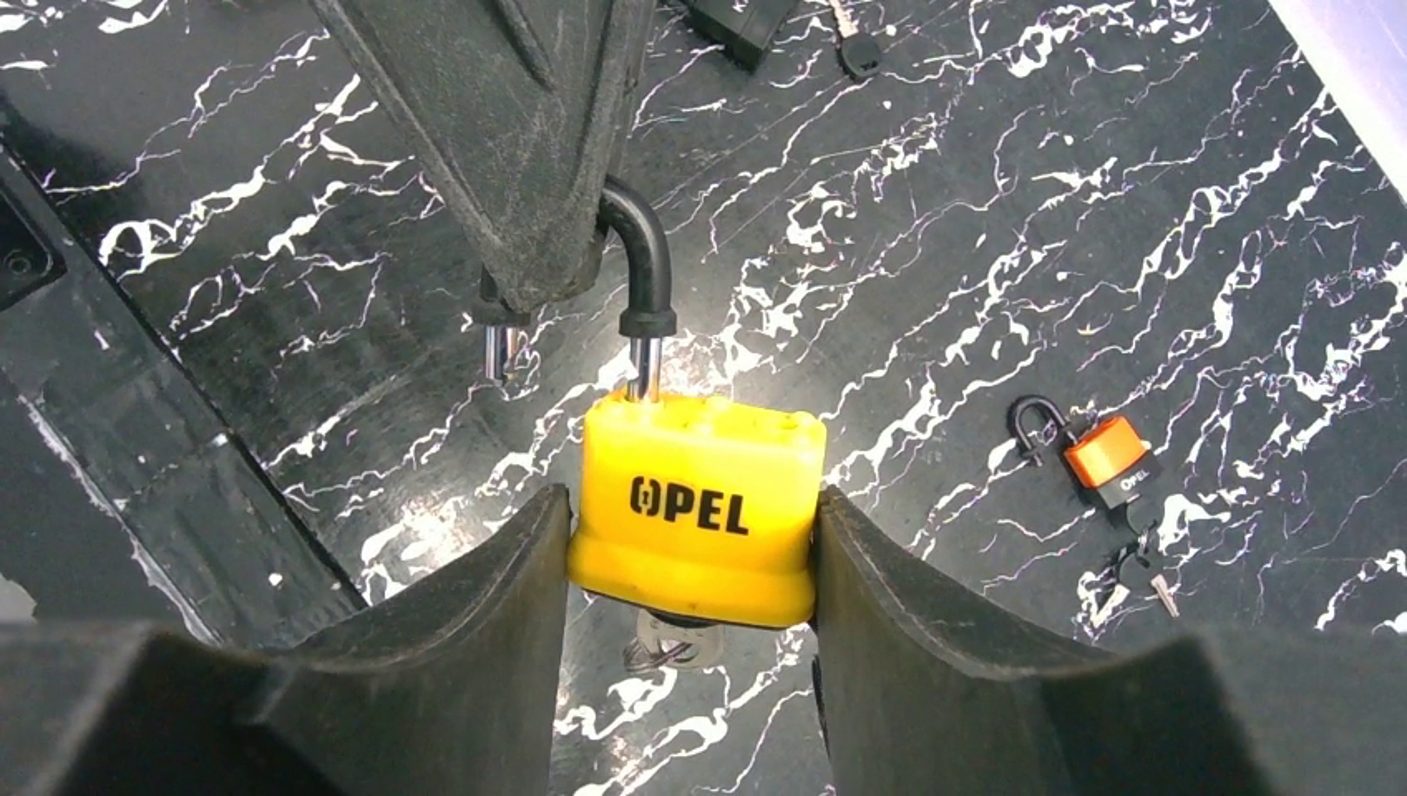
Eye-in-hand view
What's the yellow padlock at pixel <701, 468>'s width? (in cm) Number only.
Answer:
4.1
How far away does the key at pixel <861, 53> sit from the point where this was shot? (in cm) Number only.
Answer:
44.0
